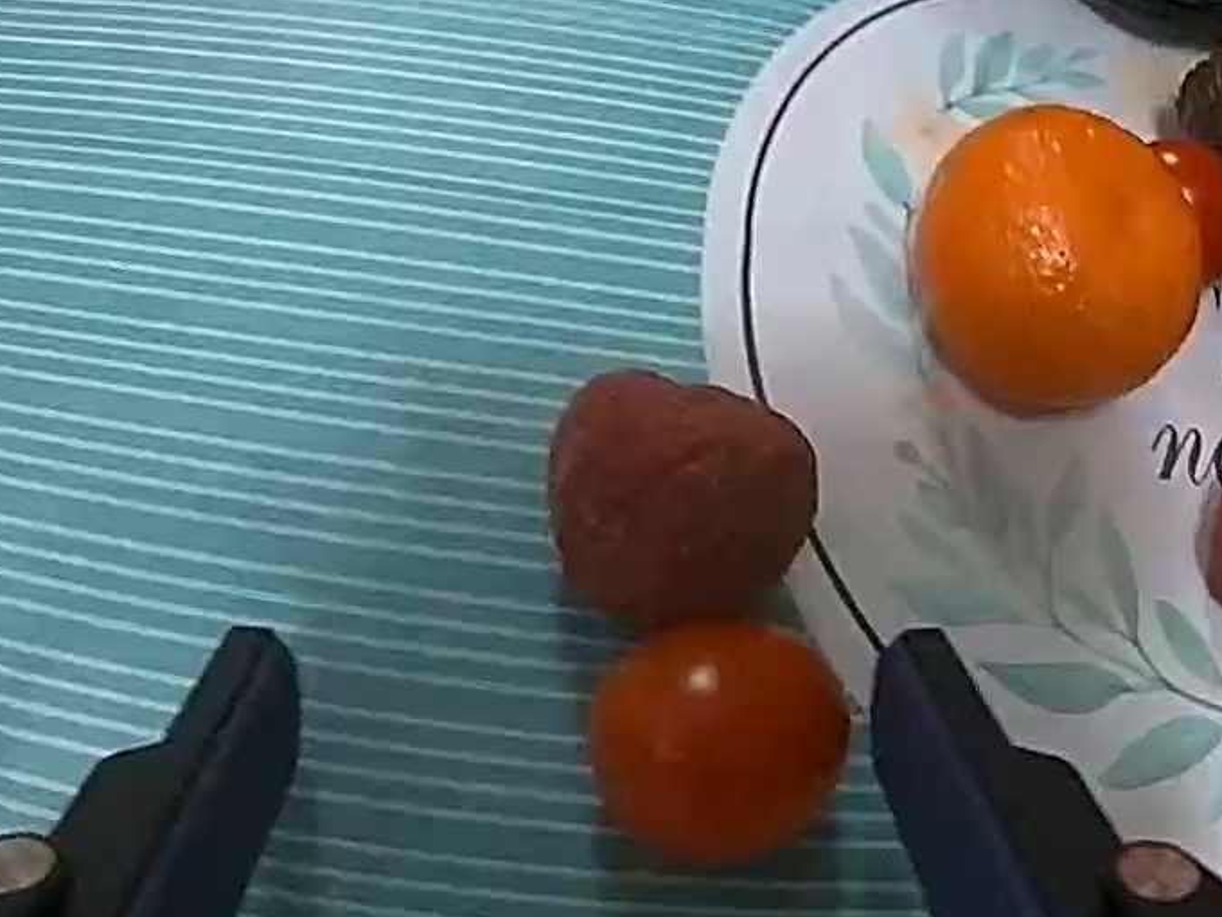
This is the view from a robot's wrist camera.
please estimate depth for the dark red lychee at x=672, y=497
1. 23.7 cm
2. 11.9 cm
2.
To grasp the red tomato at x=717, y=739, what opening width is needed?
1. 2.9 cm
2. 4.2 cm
1.
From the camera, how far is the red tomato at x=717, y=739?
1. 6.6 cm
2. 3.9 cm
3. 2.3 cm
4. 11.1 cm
4.
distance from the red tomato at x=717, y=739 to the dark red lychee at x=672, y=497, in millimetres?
27 mm
